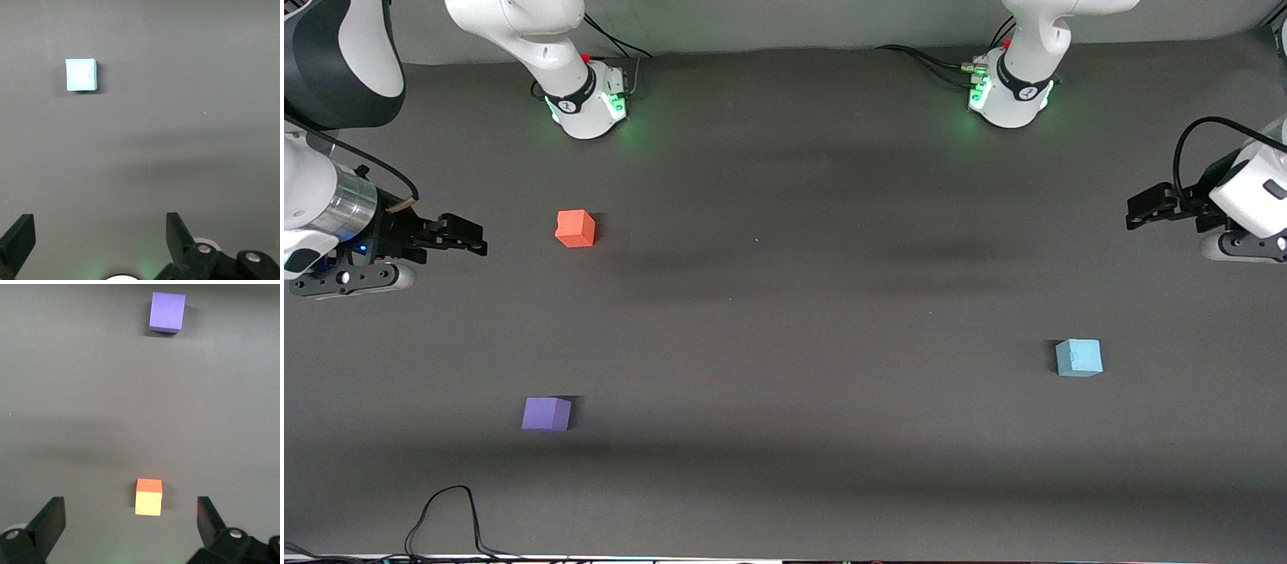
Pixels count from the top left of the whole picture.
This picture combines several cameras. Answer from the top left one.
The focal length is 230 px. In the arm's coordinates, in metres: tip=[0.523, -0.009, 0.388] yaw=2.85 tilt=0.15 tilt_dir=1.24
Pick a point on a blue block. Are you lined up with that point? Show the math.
Blue block: at (81, 75)
Spot straight below the gripper: (112, 129)
Gap right in the picture ≈ -0.059 m
Gap up in the picture ≈ 0.125 m
Picture right, in the arm's axes = (cos(yaw), sin(yaw)) = (cos(2.85), sin(2.85)) = (-0.958, 0.287)
Picture up, in the arm's axes = (-sin(yaw), cos(yaw)) = (-0.287, -0.958)
Move = gap right × picture right + gap up × picture up = -0.059 × (-0.958, 0.287) + 0.125 × (-0.287, -0.958) = (0.021, -0.137) m
New position = tip + move = (0.523, -0.009) + (0.021, -0.137) = (0.544, -0.146) m
Distance to move = √(0.021² + (-0.137)²) = 0.139 m
Lined up (within 0.02 m)? 0.139 ≥ 0.02, so no
